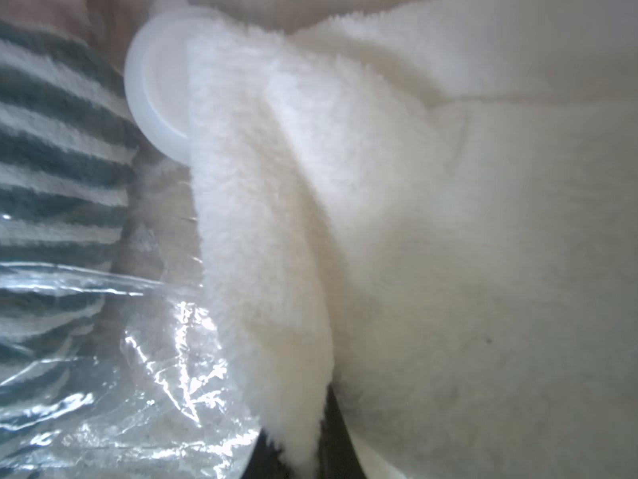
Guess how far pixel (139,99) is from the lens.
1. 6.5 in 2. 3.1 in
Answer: 2. 3.1 in
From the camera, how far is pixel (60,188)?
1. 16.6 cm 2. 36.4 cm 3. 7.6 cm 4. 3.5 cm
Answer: 3. 7.6 cm
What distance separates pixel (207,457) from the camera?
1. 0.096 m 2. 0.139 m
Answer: 2. 0.139 m
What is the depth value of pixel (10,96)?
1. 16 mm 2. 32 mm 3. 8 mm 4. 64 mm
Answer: 4. 64 mm
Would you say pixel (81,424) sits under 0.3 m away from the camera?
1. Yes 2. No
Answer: 1. Yes
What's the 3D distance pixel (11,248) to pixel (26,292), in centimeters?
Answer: 1.4 cm
